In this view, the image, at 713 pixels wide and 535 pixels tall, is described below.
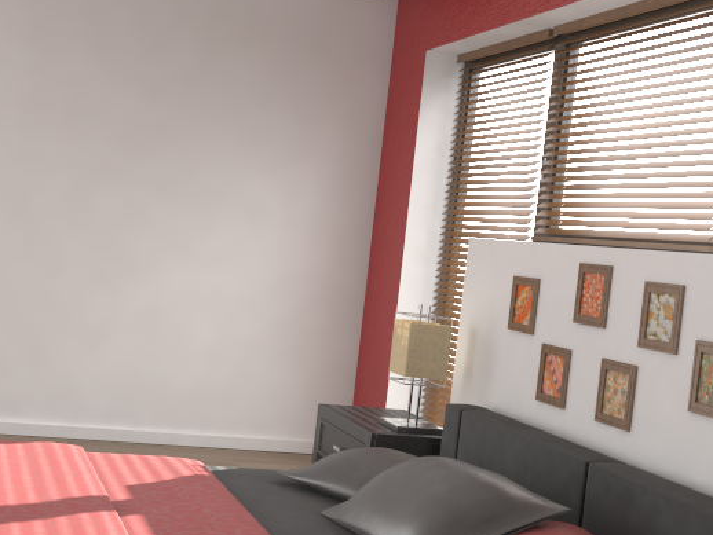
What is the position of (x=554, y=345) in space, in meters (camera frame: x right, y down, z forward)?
(0.68, 0.27, 4.24)

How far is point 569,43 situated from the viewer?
16.6ft

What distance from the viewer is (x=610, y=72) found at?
4762mm

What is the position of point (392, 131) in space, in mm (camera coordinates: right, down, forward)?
(186, -704, 6329)

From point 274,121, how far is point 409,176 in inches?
31.0

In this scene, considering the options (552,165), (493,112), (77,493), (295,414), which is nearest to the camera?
(77,493)

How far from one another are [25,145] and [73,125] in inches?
10.0

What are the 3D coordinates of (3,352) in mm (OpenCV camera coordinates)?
(-1737, 420, 5912)

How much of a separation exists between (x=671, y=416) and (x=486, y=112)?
2.57 meters

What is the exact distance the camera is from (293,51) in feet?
20.7

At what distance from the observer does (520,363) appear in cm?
447

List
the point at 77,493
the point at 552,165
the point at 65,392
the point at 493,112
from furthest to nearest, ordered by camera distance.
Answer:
the point at 65,392 > the point at 493,112 > the point at 552,165 > the point at 77,493

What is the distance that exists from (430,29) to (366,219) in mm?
1074

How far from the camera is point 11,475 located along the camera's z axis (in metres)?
3.40

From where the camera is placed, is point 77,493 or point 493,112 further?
point 493,112

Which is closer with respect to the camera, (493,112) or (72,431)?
(493,112)

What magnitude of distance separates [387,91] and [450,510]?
368 centimetres

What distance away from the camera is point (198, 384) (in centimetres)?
623

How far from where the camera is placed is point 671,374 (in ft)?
11.7

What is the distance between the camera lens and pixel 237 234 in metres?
6.25

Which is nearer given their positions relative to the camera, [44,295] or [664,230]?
[664,230]

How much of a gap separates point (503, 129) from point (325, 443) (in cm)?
166

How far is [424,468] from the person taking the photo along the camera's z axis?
3.43 m
